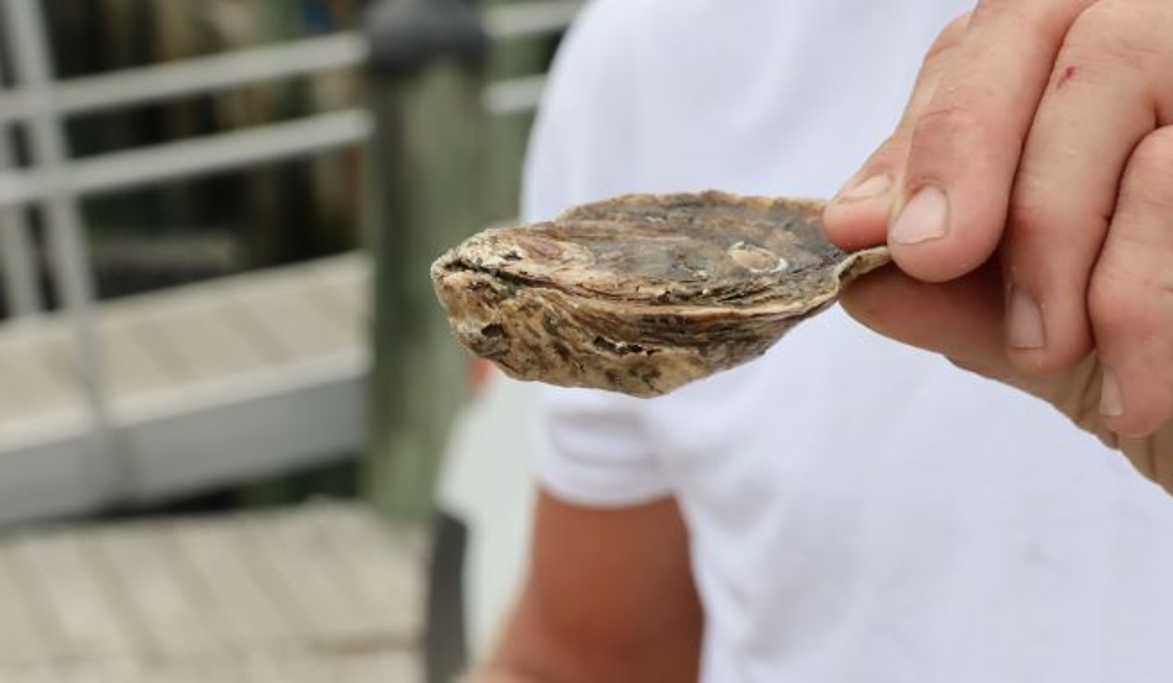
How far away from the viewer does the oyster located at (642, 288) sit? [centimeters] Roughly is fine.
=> Around 40 cm
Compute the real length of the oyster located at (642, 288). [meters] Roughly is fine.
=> Around 0.08 m
